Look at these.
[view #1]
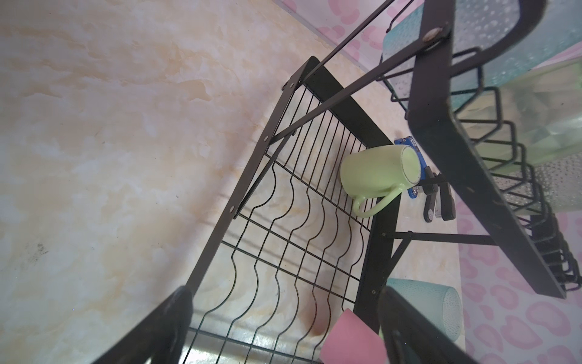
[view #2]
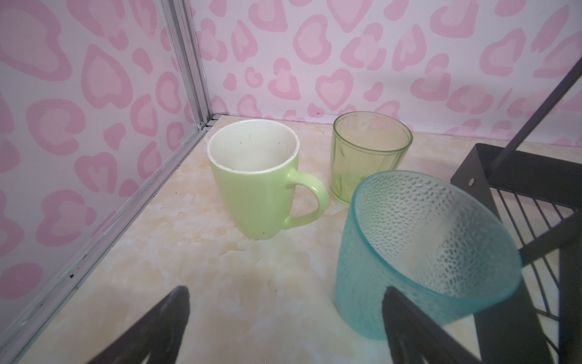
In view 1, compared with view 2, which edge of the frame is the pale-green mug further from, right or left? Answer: Left
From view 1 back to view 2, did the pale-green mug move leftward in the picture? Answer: Yes
